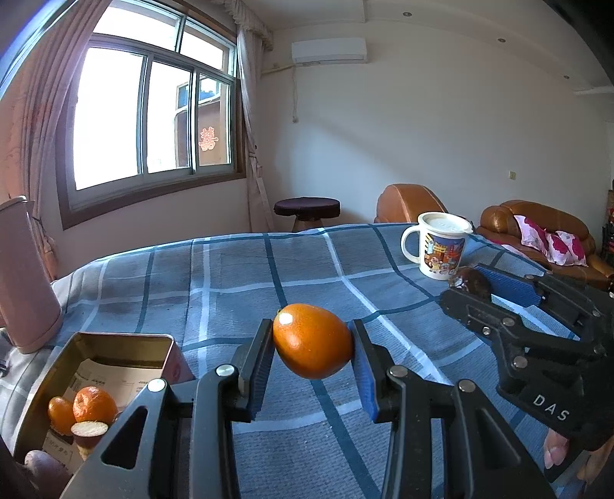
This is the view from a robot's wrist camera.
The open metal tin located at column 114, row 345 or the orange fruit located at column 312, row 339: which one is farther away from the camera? The open metal tin, I'd say.
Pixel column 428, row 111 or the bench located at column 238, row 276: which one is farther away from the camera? Pixel column 428, row 111, I'd say.
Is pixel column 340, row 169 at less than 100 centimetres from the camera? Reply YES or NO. NO
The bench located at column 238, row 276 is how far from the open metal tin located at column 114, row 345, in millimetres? Estimated: 208 millimetres.
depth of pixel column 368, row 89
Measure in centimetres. 189.6 centimetres from the camera.
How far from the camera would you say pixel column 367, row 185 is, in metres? It's 2.344 metres away.
